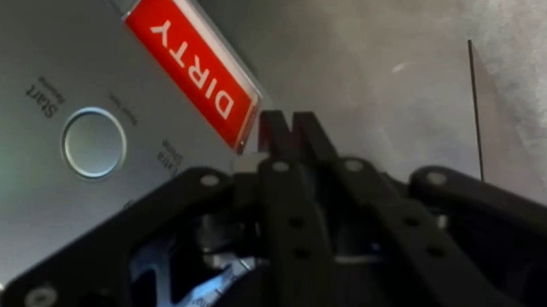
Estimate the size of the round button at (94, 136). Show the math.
True span ~ 2.2 cm
Edge pixels: (94, 107), (94, 178)
Span in the image = 178 - 107 = 71 px
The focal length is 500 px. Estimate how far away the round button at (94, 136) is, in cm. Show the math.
Distance = focal length * true span / span in the image = 500 * 2.2 / 71 = 15.5 cm
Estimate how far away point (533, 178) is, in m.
0.889
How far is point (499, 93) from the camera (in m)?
0.889
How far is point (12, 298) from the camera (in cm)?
8.4
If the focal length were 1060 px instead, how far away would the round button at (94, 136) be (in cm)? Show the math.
Distance = focal length * true span / span in the image = 1060 * 2.2 / 71 = 32.8 cm
